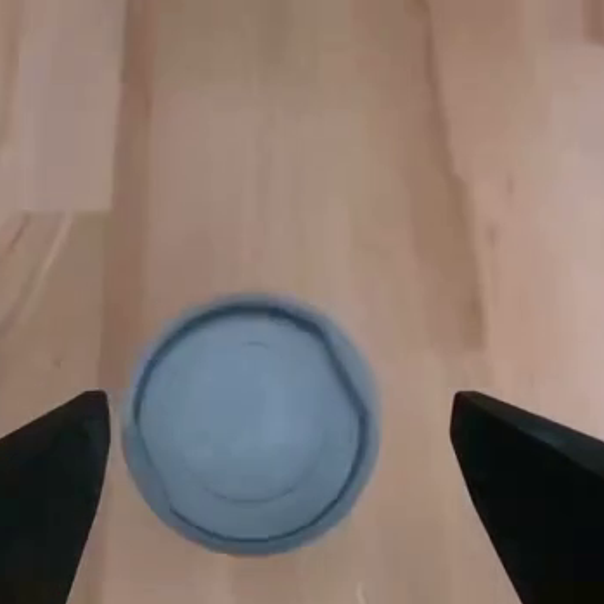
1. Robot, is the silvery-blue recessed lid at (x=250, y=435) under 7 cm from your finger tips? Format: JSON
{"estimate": true}
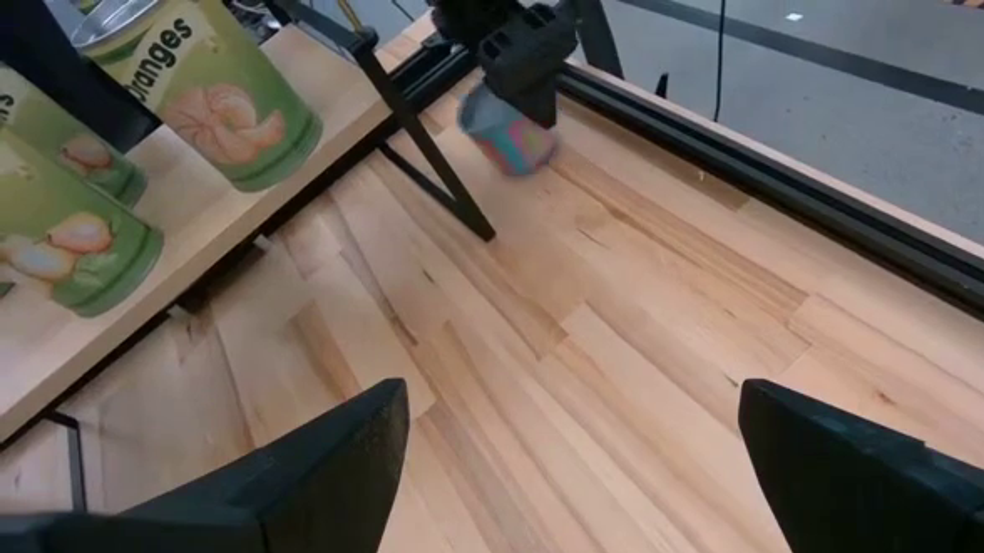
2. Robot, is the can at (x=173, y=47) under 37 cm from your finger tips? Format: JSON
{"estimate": true}
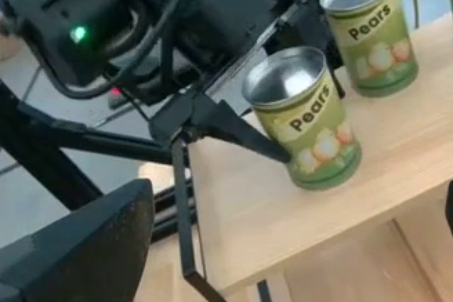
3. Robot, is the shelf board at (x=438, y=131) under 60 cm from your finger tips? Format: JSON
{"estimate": true}
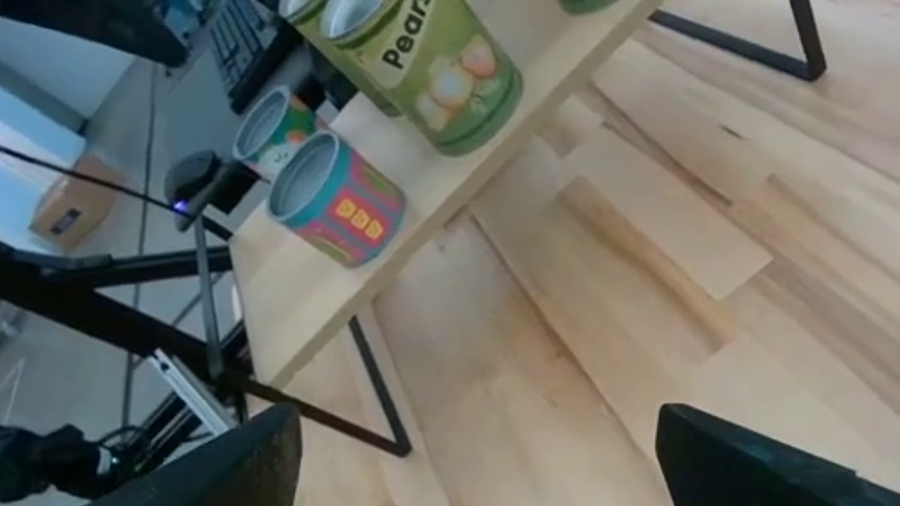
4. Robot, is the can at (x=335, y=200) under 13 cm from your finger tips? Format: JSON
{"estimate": false}
